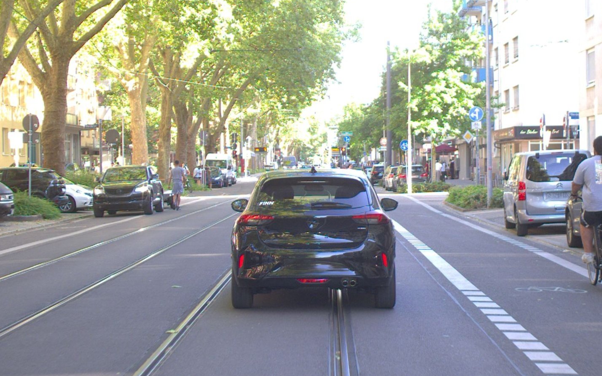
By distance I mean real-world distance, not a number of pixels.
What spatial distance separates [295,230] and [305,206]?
0.87ft

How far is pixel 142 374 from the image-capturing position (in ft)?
34.7

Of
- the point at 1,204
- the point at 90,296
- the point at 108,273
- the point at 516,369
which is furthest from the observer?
the point at 1,204

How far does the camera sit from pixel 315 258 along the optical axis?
14.0m

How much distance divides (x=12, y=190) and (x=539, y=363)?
1195 inches

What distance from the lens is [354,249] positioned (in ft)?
46.3

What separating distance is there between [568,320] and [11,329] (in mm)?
5455

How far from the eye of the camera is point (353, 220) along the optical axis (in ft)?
46.3

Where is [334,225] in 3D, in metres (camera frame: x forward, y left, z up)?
(14.16, -0.33, -0.36)

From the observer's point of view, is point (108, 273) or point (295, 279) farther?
point (108, 273)

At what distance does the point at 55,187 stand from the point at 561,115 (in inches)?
1499

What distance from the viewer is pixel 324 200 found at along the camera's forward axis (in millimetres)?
14281

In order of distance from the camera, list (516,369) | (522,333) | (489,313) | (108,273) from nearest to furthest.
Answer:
(516,369)
(522,333)
(489,313)
(108,273)

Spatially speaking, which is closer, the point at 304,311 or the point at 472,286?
the point at 304,311

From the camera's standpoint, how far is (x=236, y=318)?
14.2m

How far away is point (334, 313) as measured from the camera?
575 inches

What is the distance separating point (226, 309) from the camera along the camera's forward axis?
49.6 feet

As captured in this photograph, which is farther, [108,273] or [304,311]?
[108,273]

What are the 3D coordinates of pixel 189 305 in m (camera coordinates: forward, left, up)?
(15.59, 1.20, -1.26)

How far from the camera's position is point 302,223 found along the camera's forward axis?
1404 cm

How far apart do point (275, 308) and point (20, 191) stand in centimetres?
2653

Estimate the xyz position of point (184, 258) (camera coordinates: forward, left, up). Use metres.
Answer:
(23.13, 1.86, -1.11)

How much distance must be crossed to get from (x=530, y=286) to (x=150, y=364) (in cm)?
836
